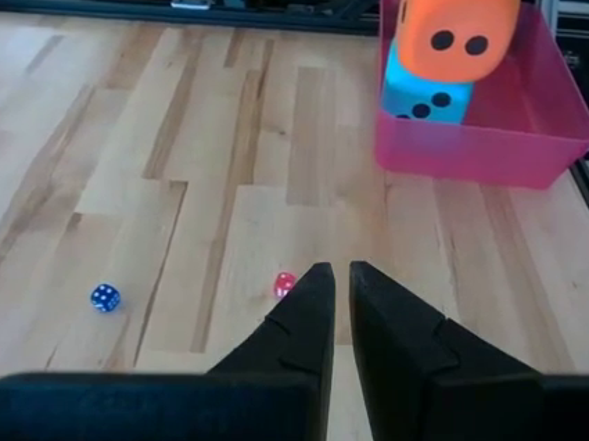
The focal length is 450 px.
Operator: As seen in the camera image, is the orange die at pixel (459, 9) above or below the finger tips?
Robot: above
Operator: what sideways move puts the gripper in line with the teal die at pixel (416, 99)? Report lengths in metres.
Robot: right: 0.091
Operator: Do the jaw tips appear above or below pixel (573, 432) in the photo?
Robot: above
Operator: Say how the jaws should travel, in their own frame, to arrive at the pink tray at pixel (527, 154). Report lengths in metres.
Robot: right: 0.179, down: 0.037 and forward: 0.271
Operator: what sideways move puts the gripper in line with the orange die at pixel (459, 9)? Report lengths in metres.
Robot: right: 0.105
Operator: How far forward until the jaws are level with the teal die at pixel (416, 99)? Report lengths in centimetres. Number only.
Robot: 31.1
